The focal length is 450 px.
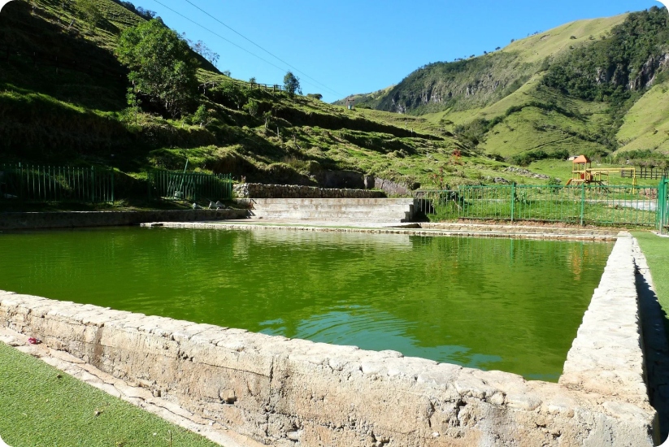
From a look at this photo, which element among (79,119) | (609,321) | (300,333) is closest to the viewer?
(609,321)

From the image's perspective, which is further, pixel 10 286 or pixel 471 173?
pixel 471 173

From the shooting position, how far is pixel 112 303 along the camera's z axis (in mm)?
5016

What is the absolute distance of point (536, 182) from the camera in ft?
111

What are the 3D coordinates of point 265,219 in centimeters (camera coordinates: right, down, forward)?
(-311, -20, 2027)

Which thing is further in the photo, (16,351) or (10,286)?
(10,286)

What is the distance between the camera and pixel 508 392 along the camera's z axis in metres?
1.96

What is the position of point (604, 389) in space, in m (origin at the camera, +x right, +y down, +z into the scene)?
(1.20, 0.74, 2.01)

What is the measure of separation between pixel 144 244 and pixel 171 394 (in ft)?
27.9

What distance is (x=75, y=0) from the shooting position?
49094mm

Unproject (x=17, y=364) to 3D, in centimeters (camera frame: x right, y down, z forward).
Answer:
(-221, 98, 314)

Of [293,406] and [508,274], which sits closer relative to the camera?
[293,406]

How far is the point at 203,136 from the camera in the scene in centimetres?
3009

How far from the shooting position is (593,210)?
54.1 feet

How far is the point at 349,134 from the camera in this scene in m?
51.7

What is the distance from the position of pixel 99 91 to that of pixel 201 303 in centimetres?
2895

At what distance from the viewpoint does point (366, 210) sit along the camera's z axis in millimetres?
18453

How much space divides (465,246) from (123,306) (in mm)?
8161

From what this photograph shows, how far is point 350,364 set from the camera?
90.4 inches

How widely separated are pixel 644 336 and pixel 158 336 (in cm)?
379

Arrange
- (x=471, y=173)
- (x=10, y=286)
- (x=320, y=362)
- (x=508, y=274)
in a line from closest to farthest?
1. (x=320, y=362)
2. (x=10, y=286)
3. (x=508, y=274)
4. (x=471, y=173)

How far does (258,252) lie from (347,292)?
4.07 metres

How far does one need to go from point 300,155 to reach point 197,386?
34320mm
